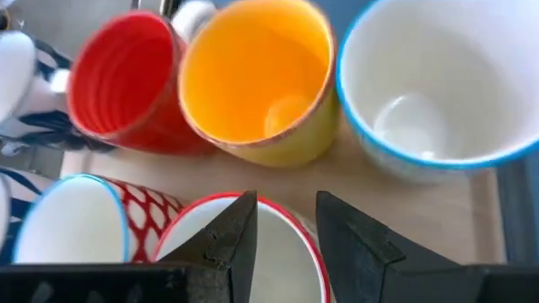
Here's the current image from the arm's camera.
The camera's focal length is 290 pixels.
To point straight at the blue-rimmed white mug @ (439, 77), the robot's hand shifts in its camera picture up.
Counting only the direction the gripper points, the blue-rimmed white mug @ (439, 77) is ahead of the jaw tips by 7.8 cm.
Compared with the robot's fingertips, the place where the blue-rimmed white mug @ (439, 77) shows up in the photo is higher.
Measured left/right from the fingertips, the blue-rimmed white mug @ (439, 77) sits 9.4 cm to the right.
